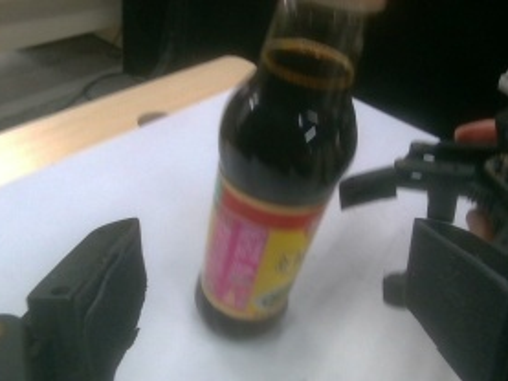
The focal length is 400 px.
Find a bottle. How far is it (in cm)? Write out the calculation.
Pixel: (288, 130)
Opposite edges: (221, 157), (341, 175)
Size in pixels = sqrt((341 - 221)**2 + (175 - 157)**2) = 121 px
Real size ~ 5.6 cm
Depth = focal length * real size / size in pixels = 400 * 5.6 / 121 = 18.5 cm
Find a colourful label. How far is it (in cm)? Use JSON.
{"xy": [261, 233], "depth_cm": 20.0}
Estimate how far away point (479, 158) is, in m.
0.242
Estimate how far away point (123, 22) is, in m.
1.565
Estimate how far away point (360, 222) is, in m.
0.390
